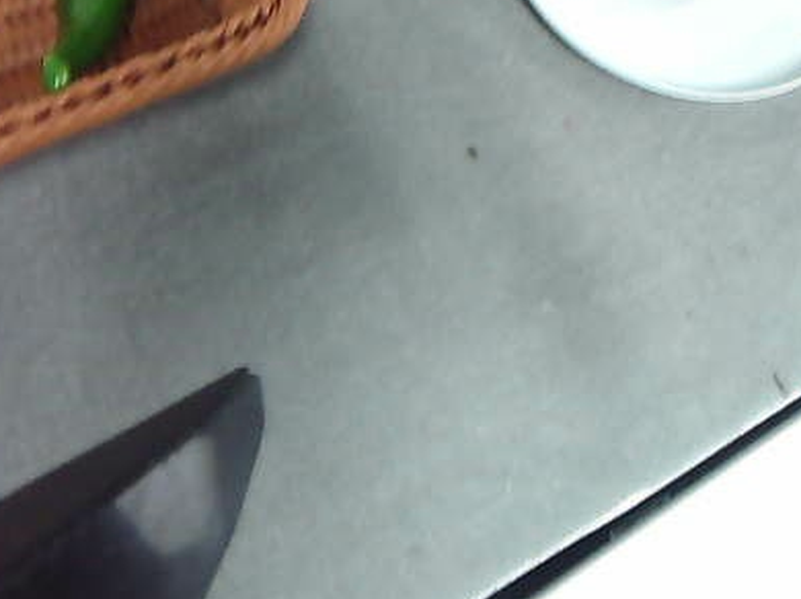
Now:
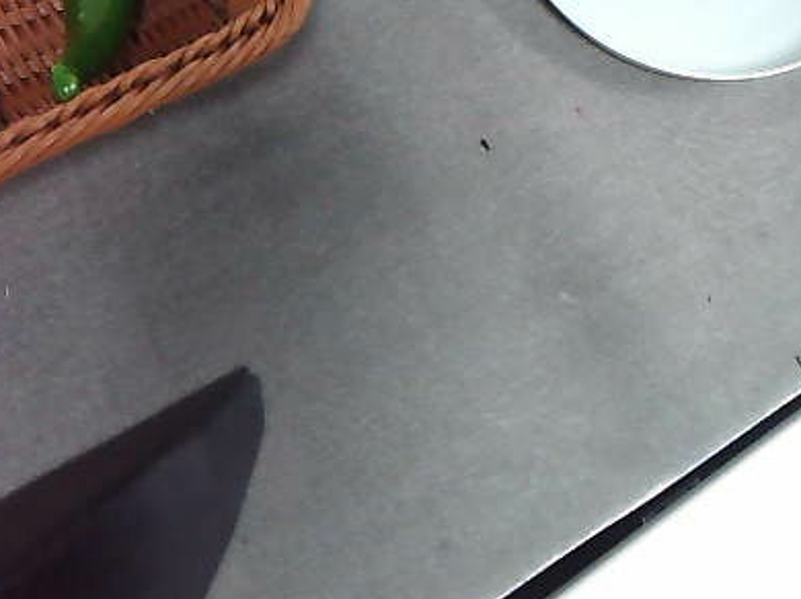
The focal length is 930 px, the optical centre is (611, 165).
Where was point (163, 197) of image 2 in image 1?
[148, 193]
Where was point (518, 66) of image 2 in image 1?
[508, 77]
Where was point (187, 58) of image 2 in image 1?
[180, 55]
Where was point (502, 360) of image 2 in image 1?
[481, 367]
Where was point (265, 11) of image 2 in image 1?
[260, 12]
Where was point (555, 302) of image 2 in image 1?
[536, 312]
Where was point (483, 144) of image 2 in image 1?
[471, 152]
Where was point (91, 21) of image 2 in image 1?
[84, 15]
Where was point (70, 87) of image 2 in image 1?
[61, 79]
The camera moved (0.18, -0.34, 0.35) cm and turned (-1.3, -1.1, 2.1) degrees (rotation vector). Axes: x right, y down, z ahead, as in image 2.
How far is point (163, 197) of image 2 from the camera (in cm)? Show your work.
Match in image 1: (148, 193)
Lens distortion: small
Without the rotation = (148, 193) rotated by (1.3, 1.1, -2.1) degrees = (171, 188)
Disparity in y = 188 - 197 = -9 px, too small to triangulate
Depth by eye ~ 35.7 cm
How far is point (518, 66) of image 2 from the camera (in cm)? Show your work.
Match in image 1: (508, 77)
Lens distortion: small
Without the rotation = (508, 77) rotated by (1.3, 1.1, -2.1) degrees = (522, 59)
Disparity in y = 59 - 66 = -7 px, too small to triangulate
Depth by eye ~ 40.2 cm
